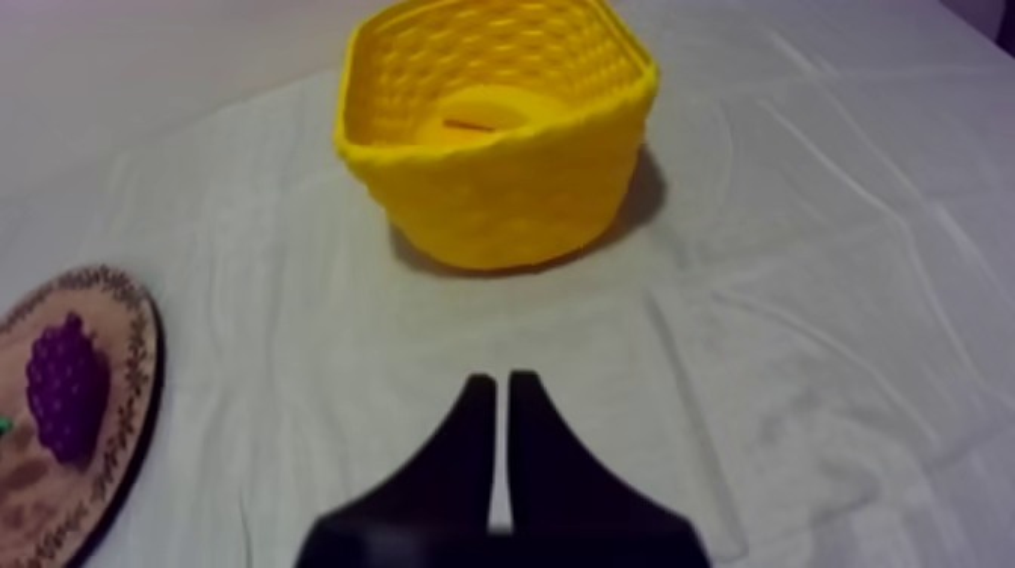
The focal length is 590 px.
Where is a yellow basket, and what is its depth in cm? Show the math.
Pixel: (506, 189)
Opposite edges: (336, 135), (642, 135)
Apparent size = 642 - 336 = 306 px
Real size ~ 16.3 cm
Distance = focal length * real size / apparent size = 590 * 16.3 / 306 = 31.4 cm
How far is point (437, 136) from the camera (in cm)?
45.4
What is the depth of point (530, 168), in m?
0.287
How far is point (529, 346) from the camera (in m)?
0.321
